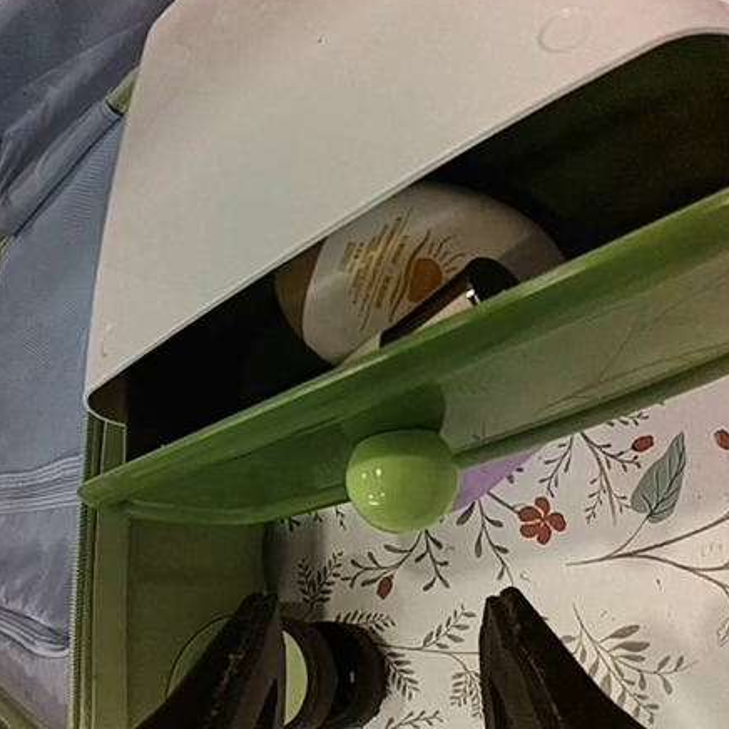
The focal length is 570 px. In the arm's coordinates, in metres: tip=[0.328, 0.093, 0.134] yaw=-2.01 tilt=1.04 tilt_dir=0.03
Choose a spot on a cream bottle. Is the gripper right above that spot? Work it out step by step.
Cream bottle: at (388, 268)
Spot straight below the gripper: (594, 579)
Error right in the picture ≈ -0.011 m
Error up in the picture ≈ 0.085 m
Picture right, in the arm's axes = (cos(yaw), sin(yaw)) = (cos(-2.01), sin(-2.01)) = (-0.425, -0.905)
Picture up, in the arm's axes = (-sin(yaw), cos(yaw)) = (0.905, -0.425)
Move = error right × picture right + error up × picture up = -0.011 × (-0.425, -0.905) + 0.085 × (0.905, -0.425) = (0.082, -0.026) m
Target = tip + move = (0.328, 0.093) + (0.082, -0.026) = (0.410, 0.067) m
Length of the move = √(0.082² + (-0.026)²) = 0.086 m
Lined up (within 0.02 m)? 0.086 ≥ 0.02, so no
